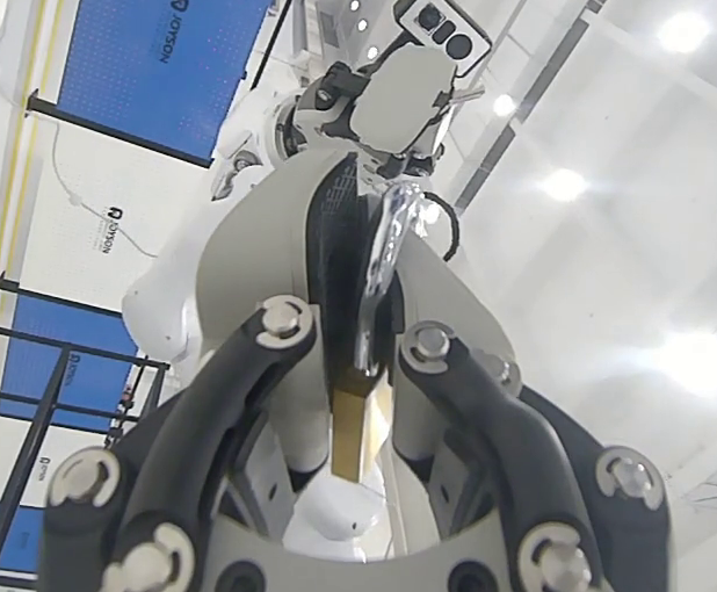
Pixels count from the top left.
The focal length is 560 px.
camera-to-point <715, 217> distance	4.25 metres
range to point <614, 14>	5.06 metres
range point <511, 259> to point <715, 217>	2.13 metres
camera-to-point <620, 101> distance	4.90 metres
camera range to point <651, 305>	4.67 metres
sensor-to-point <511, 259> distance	6.01 metres
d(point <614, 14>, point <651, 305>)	2.89 metres
